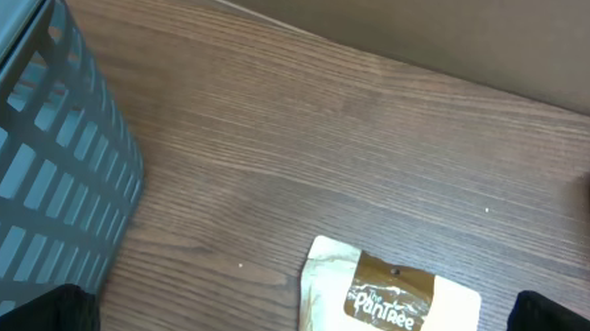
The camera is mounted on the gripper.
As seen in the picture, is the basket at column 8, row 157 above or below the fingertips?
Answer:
above
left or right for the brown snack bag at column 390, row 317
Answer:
right
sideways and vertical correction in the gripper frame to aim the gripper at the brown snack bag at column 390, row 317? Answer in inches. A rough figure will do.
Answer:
3 inches right, 8 inches down
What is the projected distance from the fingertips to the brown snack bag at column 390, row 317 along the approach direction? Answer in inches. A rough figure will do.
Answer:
about 8 inches
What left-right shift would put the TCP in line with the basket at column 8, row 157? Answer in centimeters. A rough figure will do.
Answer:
13 centimeters left
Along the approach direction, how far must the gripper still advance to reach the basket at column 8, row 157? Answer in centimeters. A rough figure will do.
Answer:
about 10 centimeters
